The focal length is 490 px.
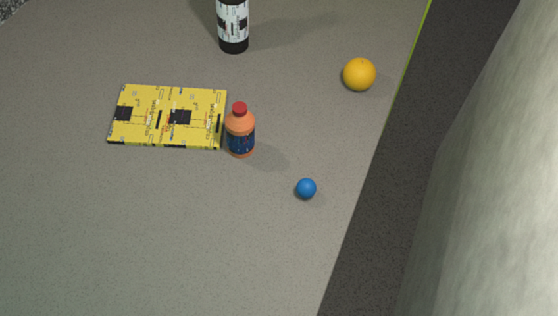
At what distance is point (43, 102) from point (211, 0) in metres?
0.515

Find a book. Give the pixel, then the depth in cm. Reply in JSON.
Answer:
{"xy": [168, 117], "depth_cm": 108.4}

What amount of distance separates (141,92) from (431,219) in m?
1.017

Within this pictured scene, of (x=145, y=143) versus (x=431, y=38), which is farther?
(x=431, y=38)

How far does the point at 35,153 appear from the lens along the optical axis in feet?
3.369

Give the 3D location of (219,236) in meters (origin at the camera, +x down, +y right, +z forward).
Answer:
(0.152, -0.115, 0.941)

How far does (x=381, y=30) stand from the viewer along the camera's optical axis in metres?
1.297

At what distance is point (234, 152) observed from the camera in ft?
3.378

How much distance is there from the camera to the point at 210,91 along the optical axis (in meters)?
1.132

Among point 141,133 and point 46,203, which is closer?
point 46,203

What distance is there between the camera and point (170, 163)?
1029 mm

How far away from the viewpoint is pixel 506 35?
1.455m

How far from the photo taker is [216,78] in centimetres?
117.1

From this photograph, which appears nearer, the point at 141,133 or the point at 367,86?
the point at 141,133

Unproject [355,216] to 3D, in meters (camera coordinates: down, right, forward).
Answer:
(0.228, 0.294, 1.885)

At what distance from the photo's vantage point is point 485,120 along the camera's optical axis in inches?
51.64

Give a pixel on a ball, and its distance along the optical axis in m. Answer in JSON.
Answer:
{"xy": [306, 187], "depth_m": 0.967}

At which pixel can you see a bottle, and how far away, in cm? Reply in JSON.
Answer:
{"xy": [239, 131], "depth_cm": 96.7}

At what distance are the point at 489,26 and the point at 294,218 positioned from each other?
2080 mm

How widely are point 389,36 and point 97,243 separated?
34.53 inches
